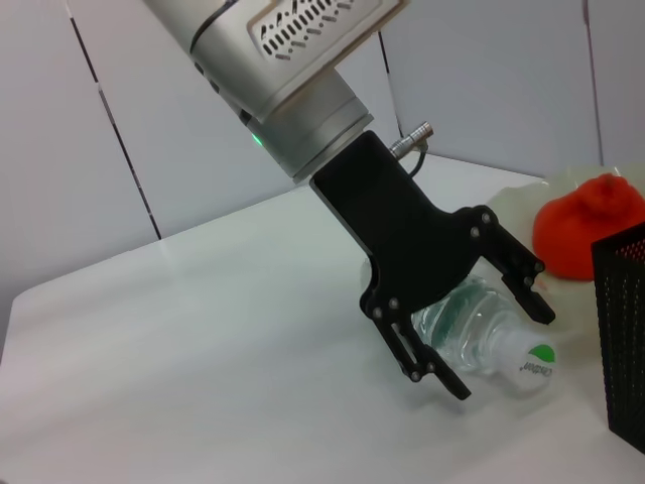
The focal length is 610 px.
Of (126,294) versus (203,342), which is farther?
(126,294)

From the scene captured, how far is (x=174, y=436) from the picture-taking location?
421mm

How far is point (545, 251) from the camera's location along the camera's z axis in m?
0.471

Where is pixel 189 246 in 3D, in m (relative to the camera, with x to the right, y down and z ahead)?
(-0.179, 0.004, 0.784)

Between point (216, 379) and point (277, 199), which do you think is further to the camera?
point (277, 199)

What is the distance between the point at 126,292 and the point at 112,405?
0.757 ft

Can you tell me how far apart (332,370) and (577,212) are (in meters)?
0.214

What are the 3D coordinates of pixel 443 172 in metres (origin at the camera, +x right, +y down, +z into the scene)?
(0.149, -0.092, 0.798)

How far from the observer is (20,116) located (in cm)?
74.0

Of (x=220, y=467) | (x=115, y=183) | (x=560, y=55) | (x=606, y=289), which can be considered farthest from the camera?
(x=115, y=183)

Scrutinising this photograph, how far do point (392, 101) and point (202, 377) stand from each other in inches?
23.50

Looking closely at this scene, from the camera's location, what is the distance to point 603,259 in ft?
0.922

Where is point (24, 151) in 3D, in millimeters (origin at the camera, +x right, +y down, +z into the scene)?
(-371, -112, 751)

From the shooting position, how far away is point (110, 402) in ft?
1.581

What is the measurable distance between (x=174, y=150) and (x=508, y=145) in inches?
16.99

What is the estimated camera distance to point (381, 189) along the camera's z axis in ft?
1.032

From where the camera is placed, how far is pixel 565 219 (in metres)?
0.456

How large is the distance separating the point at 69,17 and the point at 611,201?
636 mm

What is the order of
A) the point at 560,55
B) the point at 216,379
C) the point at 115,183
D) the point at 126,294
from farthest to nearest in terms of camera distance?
the point at 115,183, the point at 126,294, the point at 560,55, the point at 216,379

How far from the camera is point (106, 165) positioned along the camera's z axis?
0.794 m

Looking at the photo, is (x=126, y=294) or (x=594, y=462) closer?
(x=594, y=462)

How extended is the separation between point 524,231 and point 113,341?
1.274 feet

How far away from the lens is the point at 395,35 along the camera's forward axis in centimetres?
86.9
